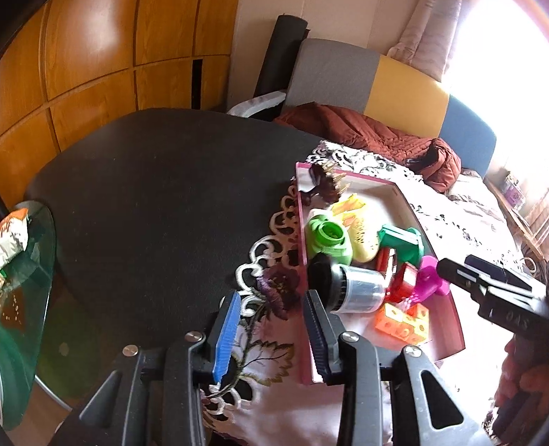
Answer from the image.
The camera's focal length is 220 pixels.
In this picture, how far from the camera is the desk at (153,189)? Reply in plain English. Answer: The distance between the lens and the desk at (153,189) is 11.3 in.
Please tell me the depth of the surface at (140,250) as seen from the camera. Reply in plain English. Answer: From the lens, the surface at (140,250) is about 8.3 in away.
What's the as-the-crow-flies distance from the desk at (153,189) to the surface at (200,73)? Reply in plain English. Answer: The desk at (153,189) and the surface at (200,73) sit about 38.9 in from each other.
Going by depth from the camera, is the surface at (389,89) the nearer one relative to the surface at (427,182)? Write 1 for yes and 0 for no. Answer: 0
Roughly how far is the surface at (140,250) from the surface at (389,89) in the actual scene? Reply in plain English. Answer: Measured point to point, the surface at (140,250) and the surface at (389,89) are 41.8 in apart.
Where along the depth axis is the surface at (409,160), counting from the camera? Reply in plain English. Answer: The estimated depth of the surface at (409,160) from the camera is 24.5 in.
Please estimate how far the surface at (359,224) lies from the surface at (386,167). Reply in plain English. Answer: The segment joining the surface at (359,224) and the surface at (386,167) has a length of 10.6 in.
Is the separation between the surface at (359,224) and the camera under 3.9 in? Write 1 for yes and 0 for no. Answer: 0
